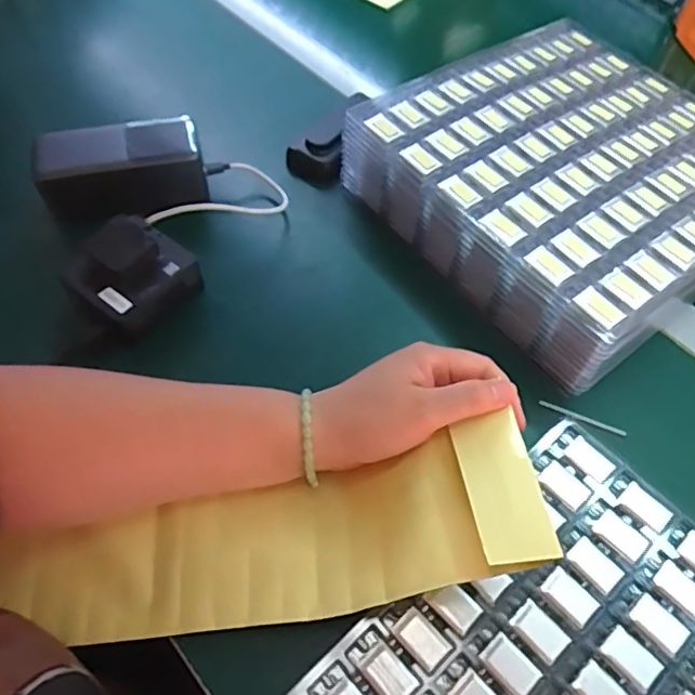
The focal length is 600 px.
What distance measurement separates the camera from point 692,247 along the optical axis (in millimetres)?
413

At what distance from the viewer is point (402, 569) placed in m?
0.33

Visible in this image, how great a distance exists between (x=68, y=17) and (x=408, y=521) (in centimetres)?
73.0

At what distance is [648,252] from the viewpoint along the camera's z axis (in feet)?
1.34

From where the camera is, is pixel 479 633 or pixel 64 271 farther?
pixel 64 271

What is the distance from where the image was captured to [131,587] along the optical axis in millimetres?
355

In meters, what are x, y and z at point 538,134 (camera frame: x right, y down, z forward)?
(0.149, -0.166, 0.471)

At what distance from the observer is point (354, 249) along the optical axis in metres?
0.51

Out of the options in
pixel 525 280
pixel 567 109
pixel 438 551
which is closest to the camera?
pixel 438 551

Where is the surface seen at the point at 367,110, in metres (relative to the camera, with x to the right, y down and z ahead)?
(0.016, -0.191, 0.488)

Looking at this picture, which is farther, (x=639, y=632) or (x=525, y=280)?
(x=525, y=280)

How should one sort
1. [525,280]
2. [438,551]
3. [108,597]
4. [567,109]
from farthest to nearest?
[567,109]
[525,280]
[108,597]
[438,551]

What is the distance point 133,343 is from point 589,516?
332 mm

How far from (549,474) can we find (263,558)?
0.19 metres

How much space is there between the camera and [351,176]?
1.694 ft

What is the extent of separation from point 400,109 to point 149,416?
302 mm

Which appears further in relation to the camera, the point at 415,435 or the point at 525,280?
the point at 525,280

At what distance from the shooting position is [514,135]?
1.531 feet

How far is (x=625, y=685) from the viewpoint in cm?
32.6

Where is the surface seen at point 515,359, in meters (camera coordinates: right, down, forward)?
(0.125, 0.009, 0.449)

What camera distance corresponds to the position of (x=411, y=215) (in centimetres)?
48.2

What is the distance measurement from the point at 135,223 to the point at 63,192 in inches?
3.60

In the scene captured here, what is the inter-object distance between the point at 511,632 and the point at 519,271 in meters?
0.23
